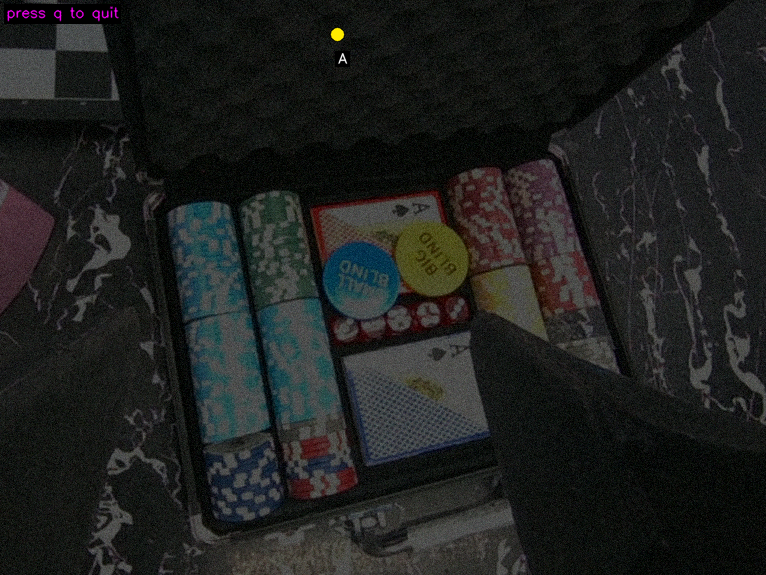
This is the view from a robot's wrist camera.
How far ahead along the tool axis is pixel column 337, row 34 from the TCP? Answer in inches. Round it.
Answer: 6 in
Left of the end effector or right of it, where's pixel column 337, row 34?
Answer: right
